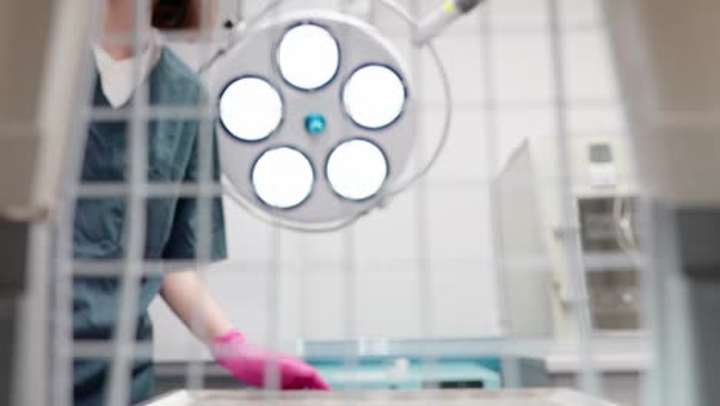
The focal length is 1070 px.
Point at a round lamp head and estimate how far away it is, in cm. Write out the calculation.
Location: (313, 117)
Edge pixels: (306, 13), (319, 223)
Size in pixels = sqrt((319 - 306)^2 + (223 - 13)^2) = 210 px
Actual size: about 41.1 cm
Distance from the camera = focal length * actual size / size in pixels = 1070 * 41.1 / 210 = 209.4 cm
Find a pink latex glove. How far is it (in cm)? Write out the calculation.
Location: (257, 365)
Edge pixels: (213, 346), (330, 388)
Size in pixels = sqrt((330 - 213)^2 + (388 - 346)^2) = 124 px
Actual size: about 25.7 cm
Distance from the camera = focal length * actual size / size in pixels = 1070 * 25.7 / 124 = 221.8 cm
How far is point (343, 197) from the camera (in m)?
2.022
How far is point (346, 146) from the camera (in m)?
2.070
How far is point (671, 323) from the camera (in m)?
1.183
